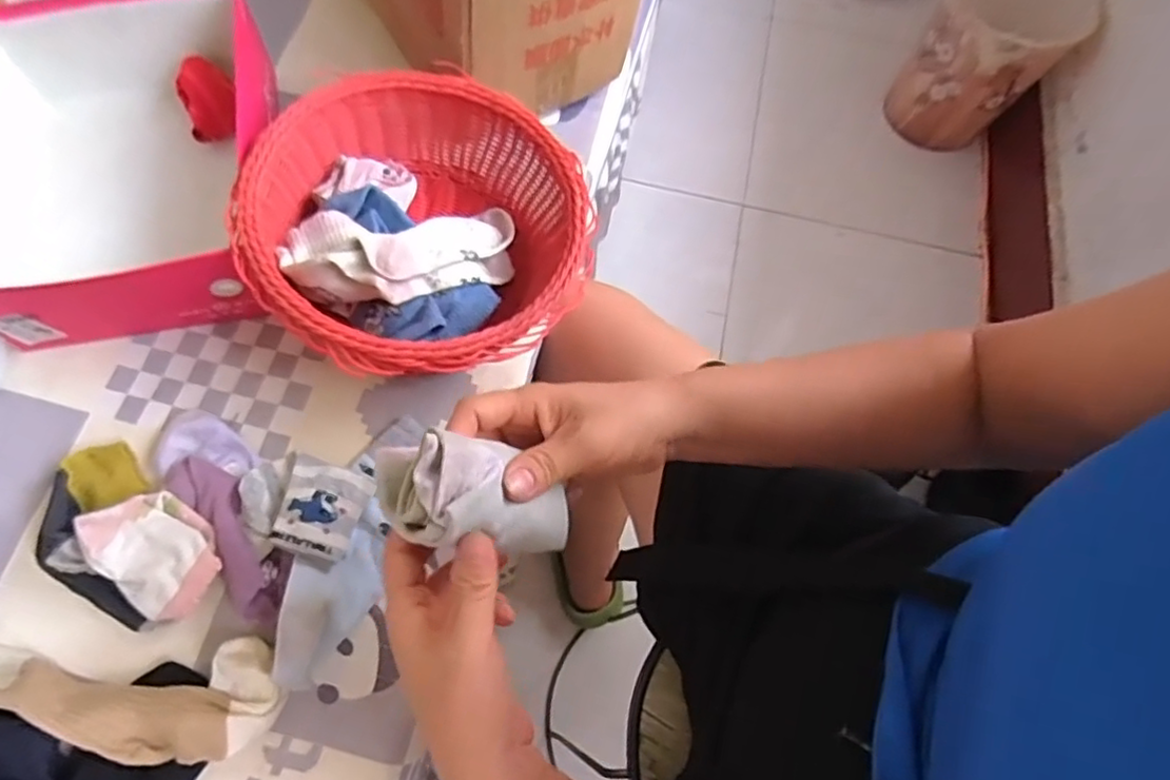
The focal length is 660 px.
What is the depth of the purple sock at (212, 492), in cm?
51.2
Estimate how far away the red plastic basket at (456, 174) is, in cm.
57.3
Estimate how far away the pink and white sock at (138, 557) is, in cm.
49.1
